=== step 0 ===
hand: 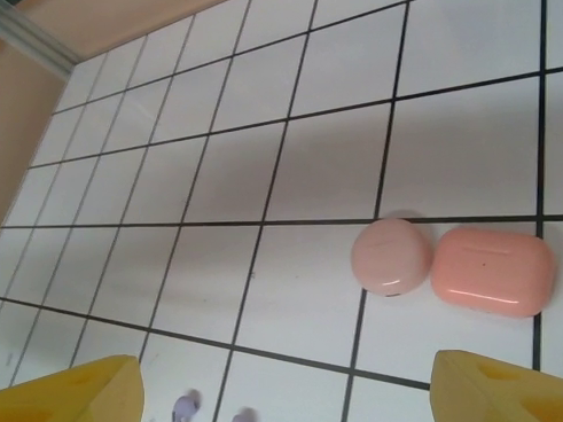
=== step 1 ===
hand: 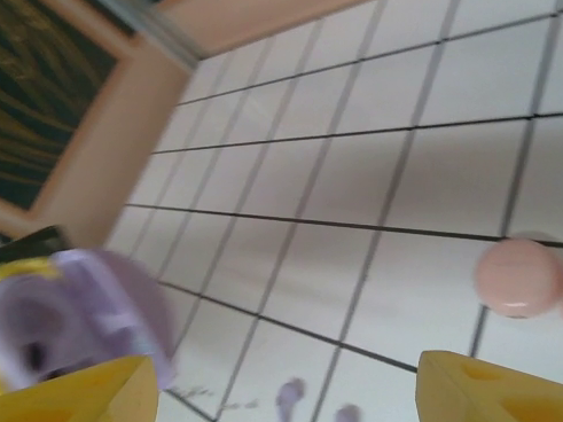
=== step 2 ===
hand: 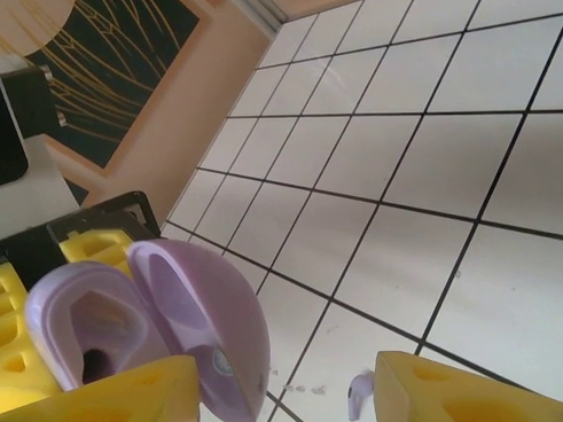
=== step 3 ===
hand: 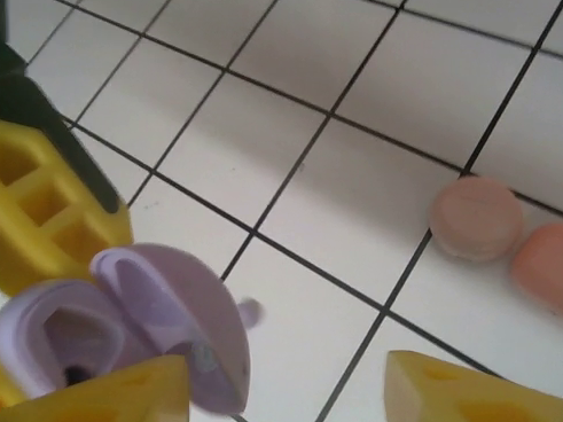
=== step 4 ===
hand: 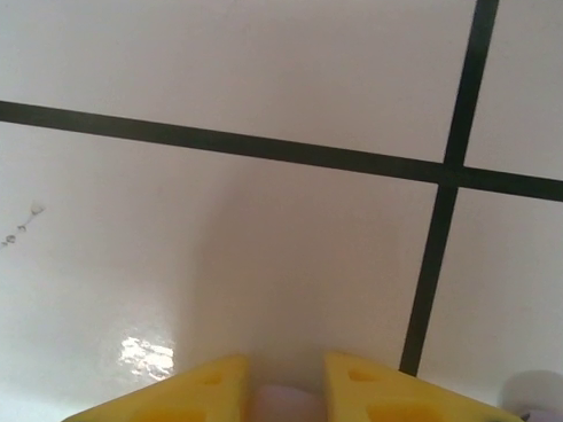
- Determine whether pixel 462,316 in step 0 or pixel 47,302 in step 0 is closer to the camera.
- pixel 462,316 in step 0
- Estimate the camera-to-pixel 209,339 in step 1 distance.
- 45.7 centimeters
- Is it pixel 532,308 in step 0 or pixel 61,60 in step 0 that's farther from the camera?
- pixel 61,60 in step 0
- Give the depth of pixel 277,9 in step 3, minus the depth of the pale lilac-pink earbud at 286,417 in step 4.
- 27.8 centimeters
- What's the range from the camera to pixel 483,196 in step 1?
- 33.2 centimeters
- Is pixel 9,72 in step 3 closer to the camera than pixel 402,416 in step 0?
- yes
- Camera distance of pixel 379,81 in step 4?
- 8.3 centimeters
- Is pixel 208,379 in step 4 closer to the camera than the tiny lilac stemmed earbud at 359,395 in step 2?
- yes
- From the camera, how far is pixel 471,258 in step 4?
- 8.9 centimeters
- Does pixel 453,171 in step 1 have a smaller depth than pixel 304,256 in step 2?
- yes
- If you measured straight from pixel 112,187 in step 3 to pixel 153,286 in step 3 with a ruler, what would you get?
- 3.4 centimeters
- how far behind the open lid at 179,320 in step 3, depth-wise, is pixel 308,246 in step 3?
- 20.2 centimeters
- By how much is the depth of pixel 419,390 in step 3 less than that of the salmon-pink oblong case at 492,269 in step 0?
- 16.4 centimeters
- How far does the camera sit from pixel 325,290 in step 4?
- 9.1 centimeters
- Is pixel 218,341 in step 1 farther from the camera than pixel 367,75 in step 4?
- yes
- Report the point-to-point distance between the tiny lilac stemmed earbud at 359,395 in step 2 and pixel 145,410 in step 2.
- 30.1 centimeters
